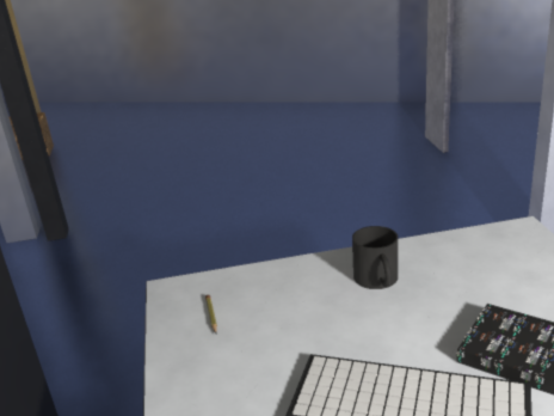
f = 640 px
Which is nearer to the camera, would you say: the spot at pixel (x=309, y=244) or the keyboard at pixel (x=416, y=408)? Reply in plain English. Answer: I'd say the keyboard at pixel (x=416, y=408).
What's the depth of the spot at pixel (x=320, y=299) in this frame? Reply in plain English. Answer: The depth is 105.6 cm.
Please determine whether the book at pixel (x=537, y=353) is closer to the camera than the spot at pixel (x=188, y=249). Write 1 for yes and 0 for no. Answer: 1
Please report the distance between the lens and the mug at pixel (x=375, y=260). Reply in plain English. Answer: Looks like 104.0 cm.
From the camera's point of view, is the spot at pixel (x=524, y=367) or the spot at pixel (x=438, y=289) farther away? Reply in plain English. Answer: The spot at pixel (x=438, y=289) lies farther out.
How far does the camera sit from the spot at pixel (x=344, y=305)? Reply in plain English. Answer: Maybe 103.5 cm.
